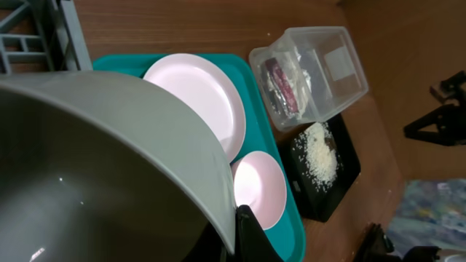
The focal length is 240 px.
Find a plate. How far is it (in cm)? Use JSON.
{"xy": [185, 73], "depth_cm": 37.6}
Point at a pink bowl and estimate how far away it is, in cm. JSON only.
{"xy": [258, 173], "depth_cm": 40.6}
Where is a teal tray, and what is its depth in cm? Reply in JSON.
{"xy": [285, 235], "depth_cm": 44.8}
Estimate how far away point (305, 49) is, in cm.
65.4
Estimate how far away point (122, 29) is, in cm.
33.5
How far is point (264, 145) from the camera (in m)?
0.469
